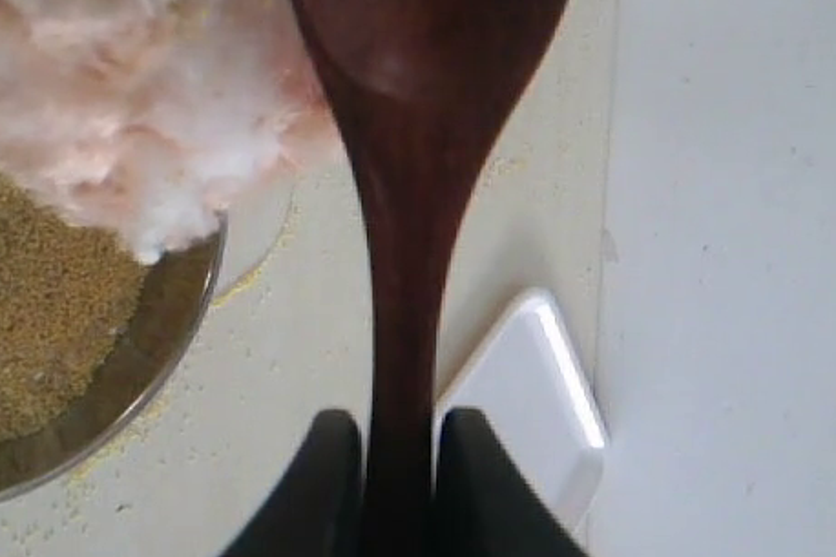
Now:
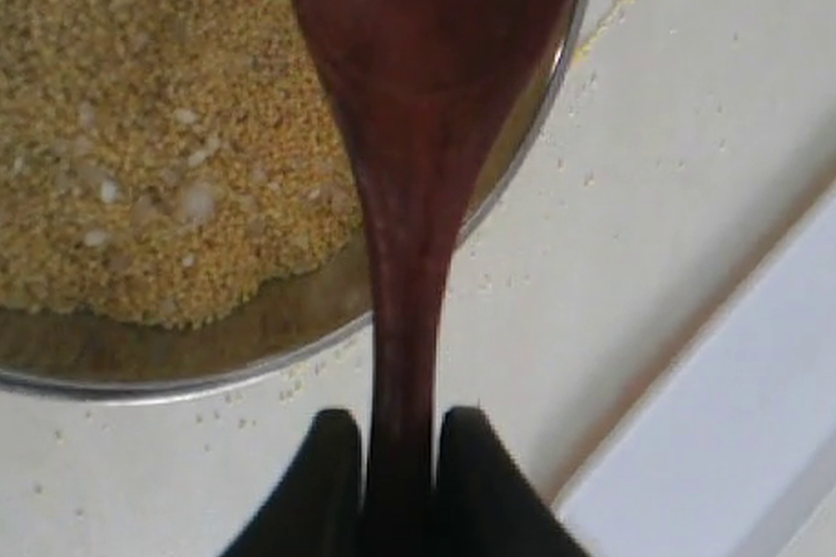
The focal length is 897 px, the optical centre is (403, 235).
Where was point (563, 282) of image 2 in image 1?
[259, 451]
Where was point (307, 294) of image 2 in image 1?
[34, 446]
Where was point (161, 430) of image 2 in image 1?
out of view
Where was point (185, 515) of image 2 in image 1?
out of view
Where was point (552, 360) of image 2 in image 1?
hidden
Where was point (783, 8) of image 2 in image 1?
hidden
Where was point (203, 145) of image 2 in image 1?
out of view
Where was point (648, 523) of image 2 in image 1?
out of view
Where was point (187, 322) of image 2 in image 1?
out of view
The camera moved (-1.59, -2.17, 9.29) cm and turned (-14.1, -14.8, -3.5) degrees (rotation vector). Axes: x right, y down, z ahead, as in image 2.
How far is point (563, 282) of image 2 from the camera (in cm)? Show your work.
Match in image 1: (259, 451)
Lens distortion: small
With the camera's turn undone = (259, 451) rotated by (14.1, 14.8, 3.5) degrees = (488, 222)
Shift in x = 488 - 563 = -75 px
Pixels from centre = 488 - 403 = 85 px
Depth = (focal length × move right - pixels from centre × move ahead) / shift = (897 × (-1.59) - 85 × 9.29) / (-75) = (-1426.23 - 789.65) / (-75) = -2215.88 / (-75) = 29.5 cm
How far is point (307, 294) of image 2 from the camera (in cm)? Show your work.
Match in image 1: (34, 446)
Lens distortion: small
With the camera's turn undone = (34, 446) rotated by (14.1, 14.8, 3.5) degrees = (286, 200)
Shift in y = 200 - 294 = -94 px
Pixels from centre = 200 - 235 = -35 px
Depth = (focal length × move down - pixels from centre × move ahead) / shift = (897 × (-2.17) - (-35) × 9.29) / (-94) = (-1946.49 - (-325.15)) / (-94) = -1621.34 / (-94) = 17.2 cm
